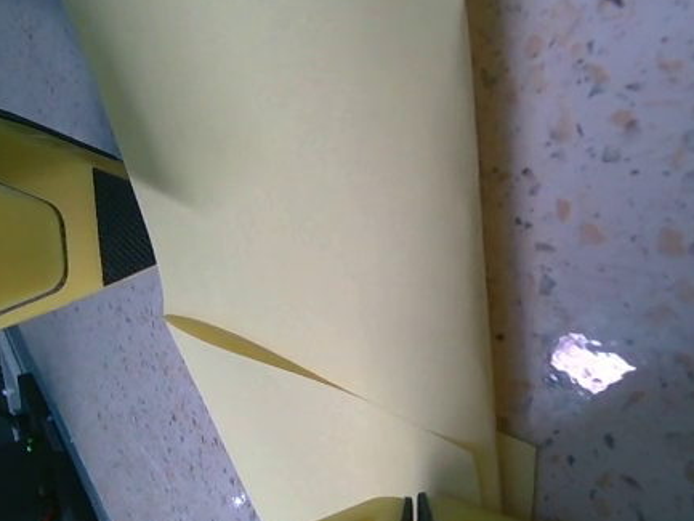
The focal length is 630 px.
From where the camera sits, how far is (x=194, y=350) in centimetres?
17.4

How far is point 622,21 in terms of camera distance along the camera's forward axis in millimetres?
61

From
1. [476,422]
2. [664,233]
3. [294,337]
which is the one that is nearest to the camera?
[664,233]

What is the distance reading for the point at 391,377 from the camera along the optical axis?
97 millimetres

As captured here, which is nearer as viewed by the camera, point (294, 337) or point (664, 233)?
point (664, 233)

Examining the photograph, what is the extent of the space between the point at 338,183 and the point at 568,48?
0.042m

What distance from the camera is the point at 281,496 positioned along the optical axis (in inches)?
5.72

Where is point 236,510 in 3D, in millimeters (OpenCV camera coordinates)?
(-31, 70, 176)

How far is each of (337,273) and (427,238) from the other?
0.077 ft

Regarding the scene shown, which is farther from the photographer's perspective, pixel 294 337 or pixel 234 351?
pixel 234 351

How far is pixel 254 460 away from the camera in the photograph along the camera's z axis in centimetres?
15.6

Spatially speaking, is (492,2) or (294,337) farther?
(294,337)

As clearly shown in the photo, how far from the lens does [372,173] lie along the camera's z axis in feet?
0.299

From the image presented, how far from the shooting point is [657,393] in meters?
0.062

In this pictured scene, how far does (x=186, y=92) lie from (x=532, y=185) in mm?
91

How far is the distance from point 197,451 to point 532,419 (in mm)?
144

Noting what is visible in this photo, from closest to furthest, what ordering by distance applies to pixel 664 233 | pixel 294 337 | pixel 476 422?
1. pixel 664 233
2. pixel 476 422
3. pixel 294 337

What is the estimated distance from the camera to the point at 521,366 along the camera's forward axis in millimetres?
78

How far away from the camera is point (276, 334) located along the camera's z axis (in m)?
0.129

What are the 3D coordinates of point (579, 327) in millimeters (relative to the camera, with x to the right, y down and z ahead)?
(27, 8, 70)

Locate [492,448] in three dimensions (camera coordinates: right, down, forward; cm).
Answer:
(2.0, 2.5, 8.2)

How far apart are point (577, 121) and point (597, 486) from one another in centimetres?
4.2
